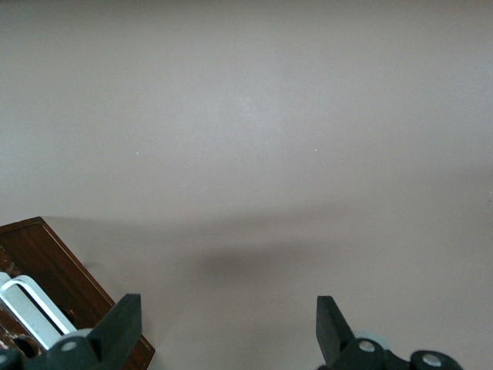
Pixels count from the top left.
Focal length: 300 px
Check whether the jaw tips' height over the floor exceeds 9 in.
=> yes
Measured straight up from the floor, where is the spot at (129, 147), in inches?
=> 0.0 in
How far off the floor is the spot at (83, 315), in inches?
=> 3.3 in
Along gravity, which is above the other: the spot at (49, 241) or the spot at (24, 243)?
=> the spot at (24, 243)
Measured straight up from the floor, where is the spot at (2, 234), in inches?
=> 3.4 in
